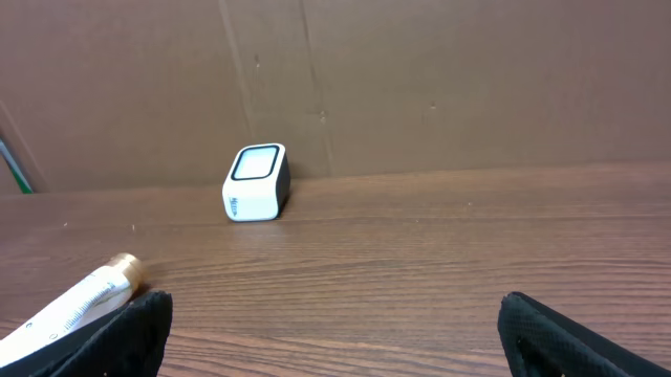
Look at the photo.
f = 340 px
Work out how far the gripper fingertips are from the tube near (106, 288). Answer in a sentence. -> Measured from the fingertips, the tube near (106, 288) is 38.1 cm away.
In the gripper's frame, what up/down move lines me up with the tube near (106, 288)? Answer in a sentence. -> The up/down move of the end effector in its own frame that lines it up with the tube near (106, 288) is 18.5 cm down.
